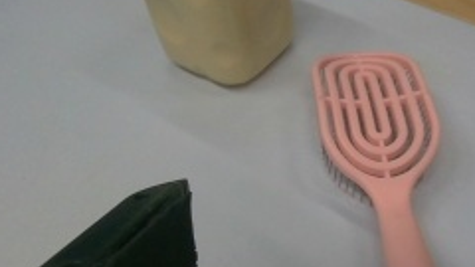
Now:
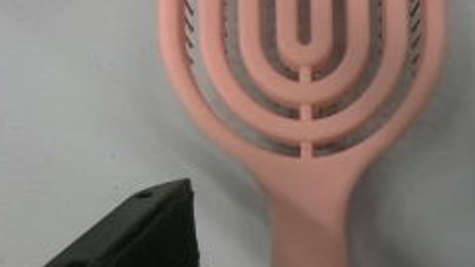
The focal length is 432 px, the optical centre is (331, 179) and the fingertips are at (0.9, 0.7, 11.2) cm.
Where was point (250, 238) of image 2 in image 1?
[358, 237]
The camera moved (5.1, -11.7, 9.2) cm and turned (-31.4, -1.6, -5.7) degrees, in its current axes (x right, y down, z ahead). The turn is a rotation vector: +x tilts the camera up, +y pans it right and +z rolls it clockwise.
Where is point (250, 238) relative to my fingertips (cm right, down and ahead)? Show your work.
Match in image 1: (358, 237)
Lens distortion: small
Corrected for the turn = (358, 237) rotated by (31.4, 1.6, 5.7) degrees = (379, -7)
Shift in y = -7 - 238 = -245 px
Pixels from centre = -7 - 179 = -186 px
Depth = (focal length * move down - pixels from centre * move ahead) / shift = (432 * (-11.7) - (-186) * 9.2) / (-245) = (-5054.4 - (-1711.2)) / (-245) = -3343.2 / (-245) = 13.6 cm
Right of the camera = (x - centre x) * depth / focal length = (250 - 331) * 13.6 / 432 = -2.5 cm
Down from the camera = (y - centre y) * depth / focal length = (238 - 179) * 13.6 / 432 = 1.9 cm
Offset = (right, down, depth) - fingertips = (-2.5, 1.9, 13.6) - (0.9, 0.7, 11.2) = (-3.4, 1.2, 2.4) cm
Between the fingers? no
